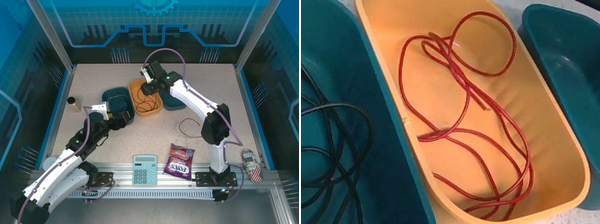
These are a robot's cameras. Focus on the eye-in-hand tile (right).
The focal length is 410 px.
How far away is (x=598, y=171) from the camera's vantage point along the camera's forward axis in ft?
1.136

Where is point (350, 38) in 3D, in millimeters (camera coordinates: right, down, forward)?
(-75, -55, 320)

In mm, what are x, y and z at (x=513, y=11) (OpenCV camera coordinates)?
(87, -138, 572)

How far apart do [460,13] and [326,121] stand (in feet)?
0.619

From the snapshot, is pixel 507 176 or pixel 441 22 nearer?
pixel 507 176

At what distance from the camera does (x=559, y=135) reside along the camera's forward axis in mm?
368

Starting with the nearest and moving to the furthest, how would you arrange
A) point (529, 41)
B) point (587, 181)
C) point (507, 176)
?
point (587, 181) → point (507, 176) → point (529, 41)

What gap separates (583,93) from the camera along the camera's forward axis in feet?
1.729

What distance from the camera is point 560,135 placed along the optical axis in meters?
0.366

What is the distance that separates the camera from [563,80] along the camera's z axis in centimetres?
52.4

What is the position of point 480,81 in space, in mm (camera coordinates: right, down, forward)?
(32, -32, 440)

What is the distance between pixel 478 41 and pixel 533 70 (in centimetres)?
8.1

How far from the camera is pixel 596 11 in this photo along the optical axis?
0.710 meters

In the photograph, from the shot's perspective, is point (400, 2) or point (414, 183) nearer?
point (414, 183)

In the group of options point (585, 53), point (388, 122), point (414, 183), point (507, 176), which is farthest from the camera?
point (585, 53)

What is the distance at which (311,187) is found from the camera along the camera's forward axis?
0.907 feet

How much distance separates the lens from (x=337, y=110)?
1.101 ft

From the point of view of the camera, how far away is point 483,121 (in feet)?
1.342

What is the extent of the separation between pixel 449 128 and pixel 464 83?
0.065 metres

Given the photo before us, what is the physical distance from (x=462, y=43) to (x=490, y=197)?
0.183 m

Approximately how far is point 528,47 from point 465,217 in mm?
229

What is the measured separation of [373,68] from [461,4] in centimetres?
16.5

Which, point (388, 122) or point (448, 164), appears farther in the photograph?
point (448, 164)
